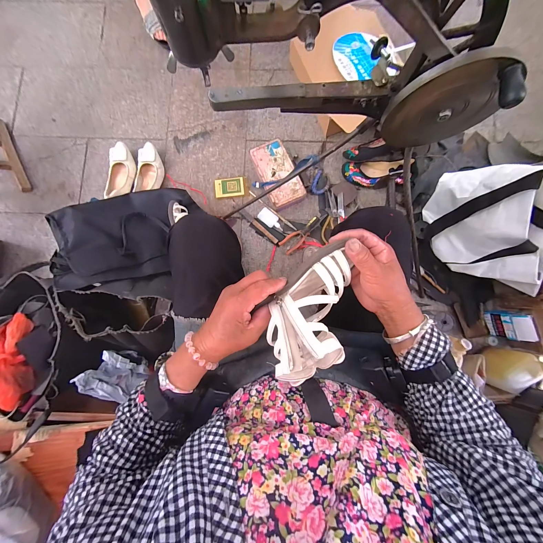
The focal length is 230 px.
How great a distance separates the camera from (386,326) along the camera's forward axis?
12.11 inches

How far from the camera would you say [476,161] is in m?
0.736

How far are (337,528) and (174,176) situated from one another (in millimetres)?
873

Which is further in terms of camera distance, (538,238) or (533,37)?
(533,37)

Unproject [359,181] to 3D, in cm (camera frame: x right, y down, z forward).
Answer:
(29.0, -29.7, 75.4)

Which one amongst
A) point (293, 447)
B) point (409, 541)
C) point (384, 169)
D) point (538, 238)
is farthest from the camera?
point (384, 169)

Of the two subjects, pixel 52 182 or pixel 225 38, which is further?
pixel 52 182

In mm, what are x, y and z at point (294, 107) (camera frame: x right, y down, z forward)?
(35, -248, 345)

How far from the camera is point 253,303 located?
0.261 metres

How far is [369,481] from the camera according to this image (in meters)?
0.187

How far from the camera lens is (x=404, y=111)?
335 millimetres

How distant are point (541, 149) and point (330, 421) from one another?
1.065 m

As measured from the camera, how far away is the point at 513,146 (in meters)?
0.702

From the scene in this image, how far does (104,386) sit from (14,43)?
3.812 ft

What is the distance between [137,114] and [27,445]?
0.964 metres

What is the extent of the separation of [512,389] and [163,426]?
0.777 meters

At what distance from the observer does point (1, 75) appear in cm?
75.7

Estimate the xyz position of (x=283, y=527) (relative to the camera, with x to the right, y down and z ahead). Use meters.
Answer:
(0.009, 0.186, 0.166)

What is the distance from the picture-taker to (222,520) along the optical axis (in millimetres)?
171

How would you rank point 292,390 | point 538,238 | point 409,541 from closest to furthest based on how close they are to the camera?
point 409,541 < point 292,390 < point 538,238

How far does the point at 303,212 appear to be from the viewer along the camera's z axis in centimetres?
77.5

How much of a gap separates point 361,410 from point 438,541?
4.45 inches

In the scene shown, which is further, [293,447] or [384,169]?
[384,169]
